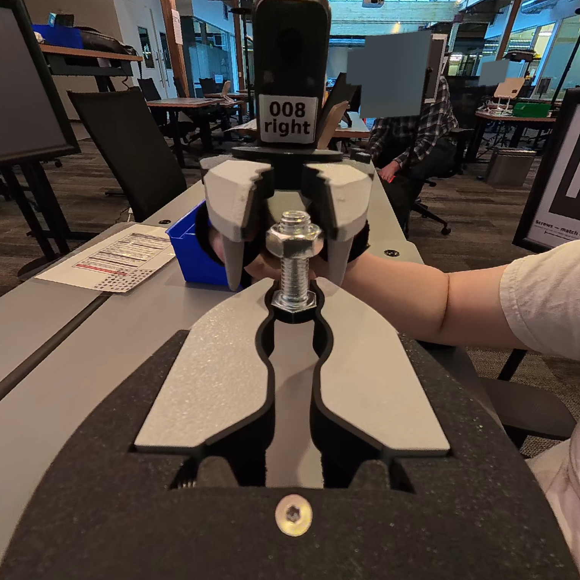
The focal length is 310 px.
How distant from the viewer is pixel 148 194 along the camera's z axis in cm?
121.3

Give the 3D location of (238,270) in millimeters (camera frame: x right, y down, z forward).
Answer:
(-26, -10, 155)

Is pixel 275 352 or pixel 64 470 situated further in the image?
pixel 275 352

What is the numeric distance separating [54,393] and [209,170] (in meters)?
0.379

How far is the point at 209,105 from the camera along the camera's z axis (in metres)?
3.868

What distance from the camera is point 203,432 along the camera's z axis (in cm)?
6.5

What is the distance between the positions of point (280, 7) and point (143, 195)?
1.165m

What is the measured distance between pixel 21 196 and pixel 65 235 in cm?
75.4

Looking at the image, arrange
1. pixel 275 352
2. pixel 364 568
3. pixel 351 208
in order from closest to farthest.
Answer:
pixel 364 568 < pixel 351 208 < pixel 275 352

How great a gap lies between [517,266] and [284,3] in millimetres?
309

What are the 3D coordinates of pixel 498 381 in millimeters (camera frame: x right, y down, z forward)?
(359, 158, 514)

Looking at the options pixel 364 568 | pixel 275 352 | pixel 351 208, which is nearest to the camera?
pixel 364 568

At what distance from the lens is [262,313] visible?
0.104 m

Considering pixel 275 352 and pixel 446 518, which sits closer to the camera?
pixel 446 518

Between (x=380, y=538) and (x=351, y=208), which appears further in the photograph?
(x=351, y=208)

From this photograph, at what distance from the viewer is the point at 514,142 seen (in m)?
3.956

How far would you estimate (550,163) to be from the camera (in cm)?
61.7

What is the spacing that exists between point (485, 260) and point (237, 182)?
245.1 cm

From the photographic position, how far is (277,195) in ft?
0.648

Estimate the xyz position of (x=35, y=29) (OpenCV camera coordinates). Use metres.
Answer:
(-1.398, -1.433, 1.770)

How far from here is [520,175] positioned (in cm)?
358.2

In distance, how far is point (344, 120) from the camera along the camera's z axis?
2015 millimetres

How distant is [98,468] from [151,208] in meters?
1.304
